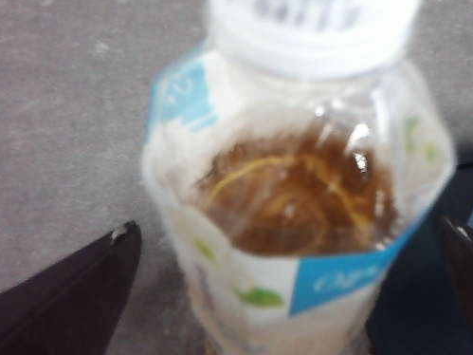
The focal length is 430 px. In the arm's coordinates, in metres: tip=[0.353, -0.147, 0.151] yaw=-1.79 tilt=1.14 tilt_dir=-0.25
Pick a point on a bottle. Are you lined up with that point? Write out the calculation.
Bottle: pixel (299, 185)
Going straight down, the gripper lands at: (293, 242)
Error right in the picture ~ 0.002 m
Error up in the picture ~ 0.022 m
Picture right, in the arm's axes = (cos(yaw), sin(yaw)) = (cos(-1.79), sin(-1.79)) = (-0.217, -0.976)
Picture up, in the arm's axes = (-sin(yaw), cos(yaw)) = (0.976, -0.217)
Move = error right * picture right + error up * picture up = 0.002 * (-0.217, -0.976) + 0.022 * (0.976, -0.217) = (0.021, -0.007) m
Target = tip + move = (0.353, -0.147) + (0.021, -0.007) = (0.374, -0.154) m
Length of the move = sqrt(0.021**2 + (-0.007)**2) = 0.022 m
Lined up (within 0.02 m)? 0.022 >= 0.02, so no
